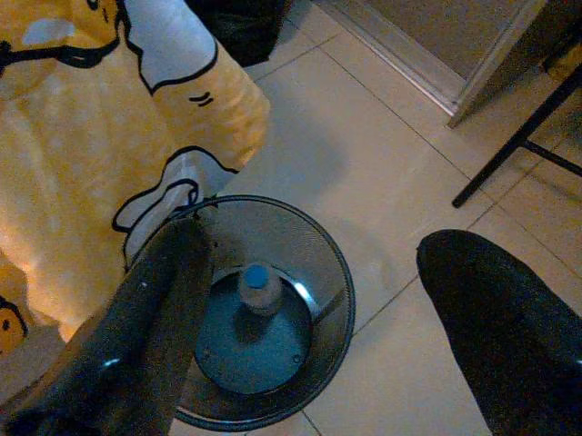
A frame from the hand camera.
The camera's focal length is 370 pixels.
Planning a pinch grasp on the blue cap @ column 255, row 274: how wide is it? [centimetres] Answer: 3.2cm
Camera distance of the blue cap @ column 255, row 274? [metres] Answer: 0.502m
